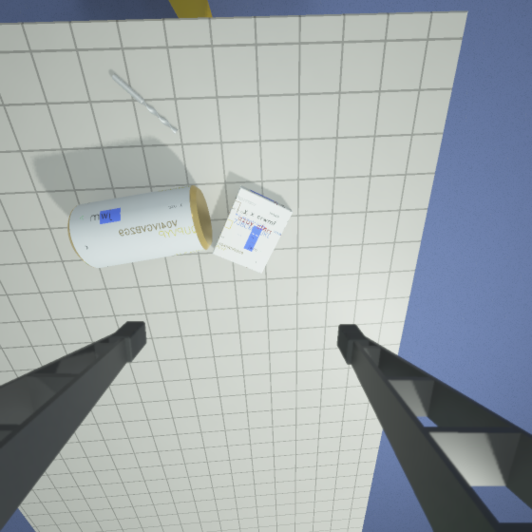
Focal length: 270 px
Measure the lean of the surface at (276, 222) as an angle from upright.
90°.

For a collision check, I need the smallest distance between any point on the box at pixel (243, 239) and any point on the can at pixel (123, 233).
0.008 meters.

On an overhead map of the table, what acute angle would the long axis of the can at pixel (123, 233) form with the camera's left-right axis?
9°.

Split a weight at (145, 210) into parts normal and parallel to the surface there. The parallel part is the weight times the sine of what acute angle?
40°.

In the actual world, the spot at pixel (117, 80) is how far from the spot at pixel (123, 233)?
0.141 meters.

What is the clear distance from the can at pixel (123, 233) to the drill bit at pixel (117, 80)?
0.053 meters.

